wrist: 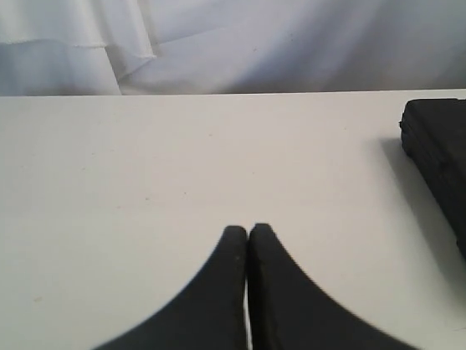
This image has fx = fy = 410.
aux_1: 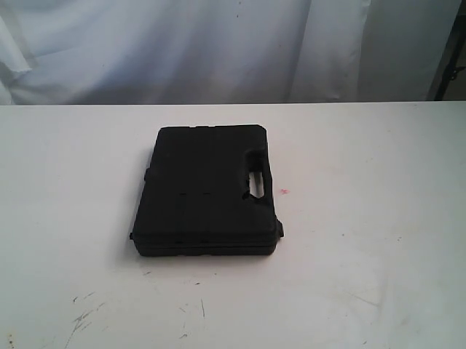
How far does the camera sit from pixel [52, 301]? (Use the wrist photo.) about 351 millimetres
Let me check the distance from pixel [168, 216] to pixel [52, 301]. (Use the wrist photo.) about 131 millimetres
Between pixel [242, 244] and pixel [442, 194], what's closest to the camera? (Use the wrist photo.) pixel [242, 244]
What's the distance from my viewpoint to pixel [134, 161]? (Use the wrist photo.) about 528 millimetres
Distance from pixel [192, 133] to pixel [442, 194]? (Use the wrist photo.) about 330 millimetres
